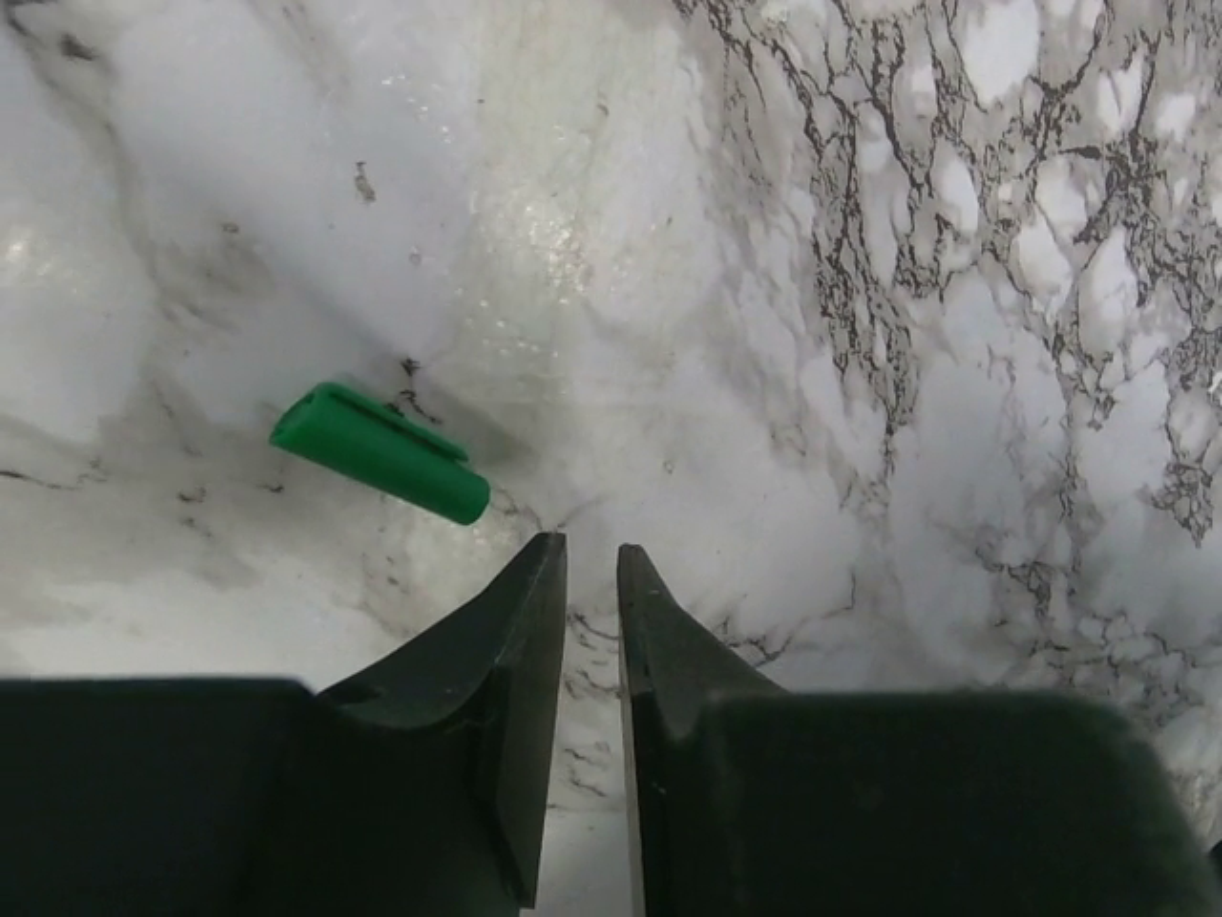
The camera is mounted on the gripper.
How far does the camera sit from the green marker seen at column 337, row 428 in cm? 13cm.
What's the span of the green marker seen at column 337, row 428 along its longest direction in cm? 4cm.
